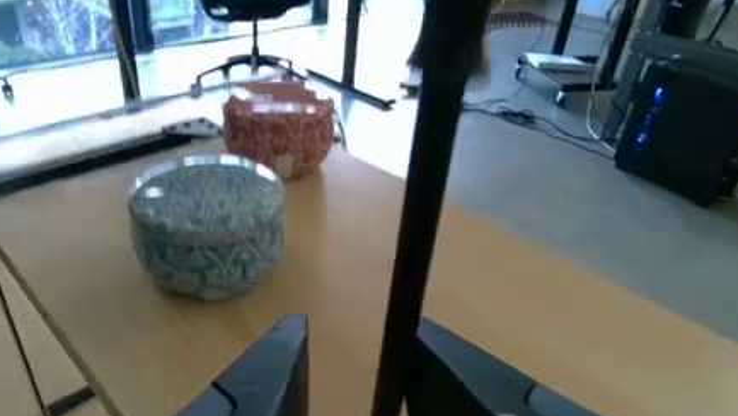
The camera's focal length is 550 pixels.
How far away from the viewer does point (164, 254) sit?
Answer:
19.7 centimetres
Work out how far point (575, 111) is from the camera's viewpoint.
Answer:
330.8 centimetres
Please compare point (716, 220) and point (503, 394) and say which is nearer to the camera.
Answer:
Point (503, 394)
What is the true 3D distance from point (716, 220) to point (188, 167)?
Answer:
263.8 centimetres
